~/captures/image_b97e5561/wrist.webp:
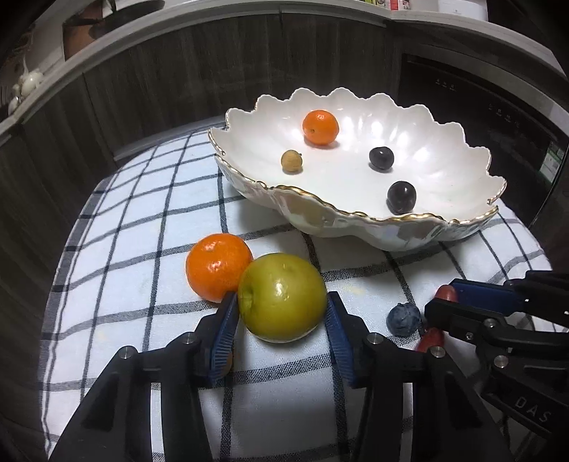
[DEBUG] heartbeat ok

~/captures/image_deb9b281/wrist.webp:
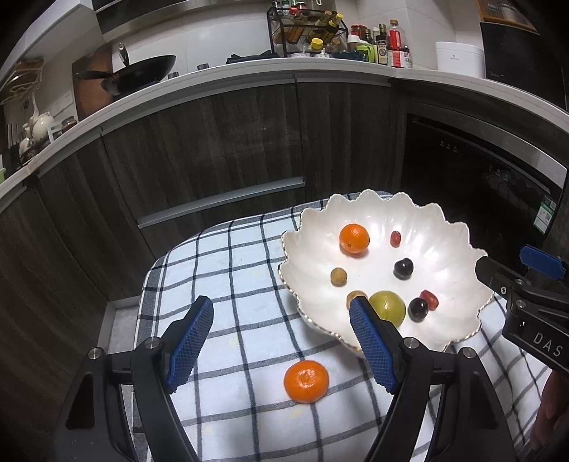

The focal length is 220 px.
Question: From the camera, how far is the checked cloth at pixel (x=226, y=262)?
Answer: 0.347 meters

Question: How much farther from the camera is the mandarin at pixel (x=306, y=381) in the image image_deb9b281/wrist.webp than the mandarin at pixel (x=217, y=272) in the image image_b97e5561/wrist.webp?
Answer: 0.047 meters

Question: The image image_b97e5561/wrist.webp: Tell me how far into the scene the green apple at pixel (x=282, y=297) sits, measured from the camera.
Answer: 0.095 meters

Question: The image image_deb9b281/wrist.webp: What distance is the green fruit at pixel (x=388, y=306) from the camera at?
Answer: 0.200 meters

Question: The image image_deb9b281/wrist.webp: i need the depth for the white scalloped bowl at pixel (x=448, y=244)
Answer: 0.271 meters

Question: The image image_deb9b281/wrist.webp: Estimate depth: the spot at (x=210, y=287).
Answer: 0.305 meters

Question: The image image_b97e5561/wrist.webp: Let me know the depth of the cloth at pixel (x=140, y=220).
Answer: 0.196 meters

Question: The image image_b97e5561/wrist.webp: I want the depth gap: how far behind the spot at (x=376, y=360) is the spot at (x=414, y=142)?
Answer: 0.179 meters

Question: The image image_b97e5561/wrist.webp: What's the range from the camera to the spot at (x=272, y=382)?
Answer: 0.100 meters

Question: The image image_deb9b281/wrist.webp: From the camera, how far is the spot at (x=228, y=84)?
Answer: 0.488 meters

